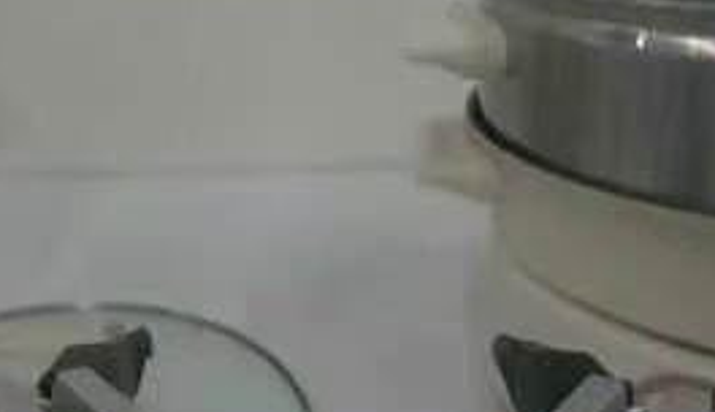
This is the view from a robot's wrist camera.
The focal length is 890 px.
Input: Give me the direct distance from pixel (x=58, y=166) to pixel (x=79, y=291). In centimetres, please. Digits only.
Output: 21.5
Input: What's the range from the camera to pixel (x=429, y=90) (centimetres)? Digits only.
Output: 77.0
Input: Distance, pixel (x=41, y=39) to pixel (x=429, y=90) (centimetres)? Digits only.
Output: 33.4
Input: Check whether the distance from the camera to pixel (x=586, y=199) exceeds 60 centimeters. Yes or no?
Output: No.
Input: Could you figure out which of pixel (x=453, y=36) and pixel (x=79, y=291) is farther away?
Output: pixel (x=79, y=291)
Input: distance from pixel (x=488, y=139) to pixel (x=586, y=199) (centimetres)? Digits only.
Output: 6.4
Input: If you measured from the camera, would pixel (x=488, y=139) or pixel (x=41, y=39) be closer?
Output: pixel (x=488, y=139)
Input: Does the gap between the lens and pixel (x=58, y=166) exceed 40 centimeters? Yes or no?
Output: Yes.
